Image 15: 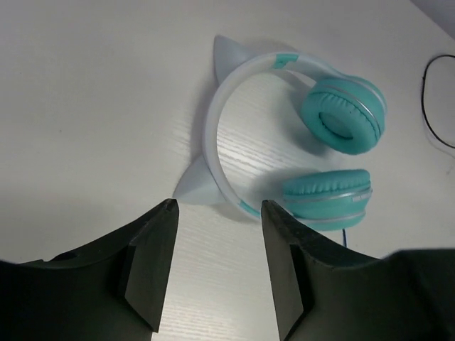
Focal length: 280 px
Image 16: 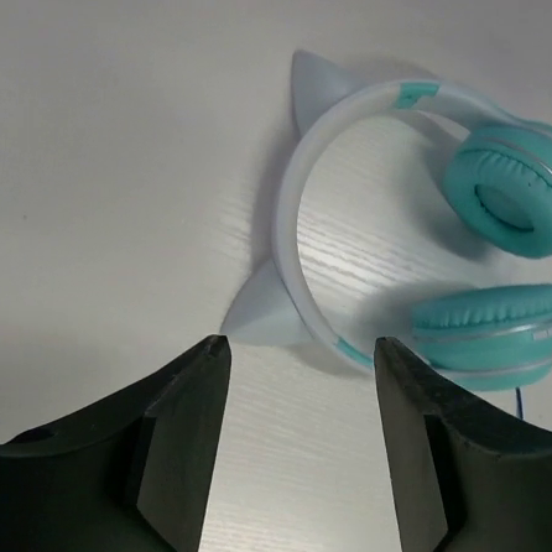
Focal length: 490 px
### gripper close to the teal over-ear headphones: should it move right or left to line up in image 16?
Right

